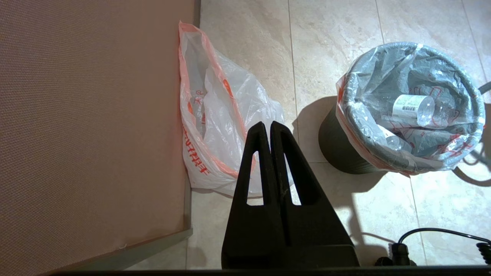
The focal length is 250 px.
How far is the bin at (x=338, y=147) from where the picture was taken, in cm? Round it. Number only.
60
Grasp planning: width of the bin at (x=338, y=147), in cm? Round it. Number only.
26
